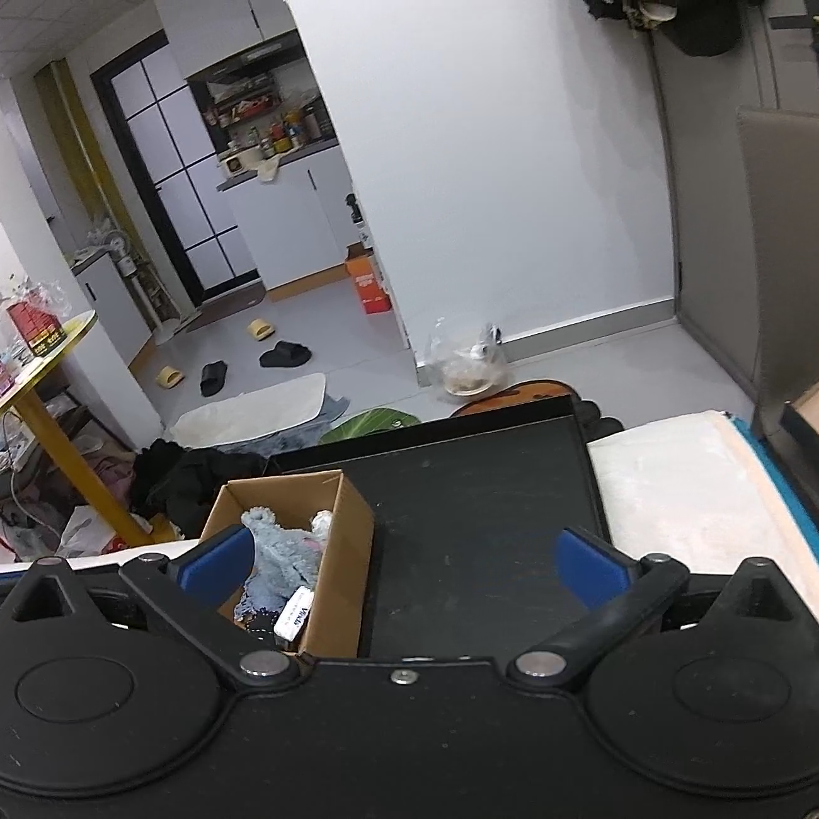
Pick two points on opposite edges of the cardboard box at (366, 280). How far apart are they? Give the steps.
Physical size ≈ 30.3 cm
Edge pixels: (353, 245), (378, 312)
Apparent size = √((378 - 353)² + (312 - 245)²) = 72 px
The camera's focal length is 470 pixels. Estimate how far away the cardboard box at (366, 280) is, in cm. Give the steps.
Depth = focal length · physical size / apparent size = 470 · 30.3 / 72 = 197.8 cm
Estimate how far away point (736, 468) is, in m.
0.38
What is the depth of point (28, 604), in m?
0.06
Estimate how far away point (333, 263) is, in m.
2.37
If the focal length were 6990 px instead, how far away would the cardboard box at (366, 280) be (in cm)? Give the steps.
Depth = focal length · physical size / apparent size = 6990 · 30.3 / 72 = 2941.6 cm
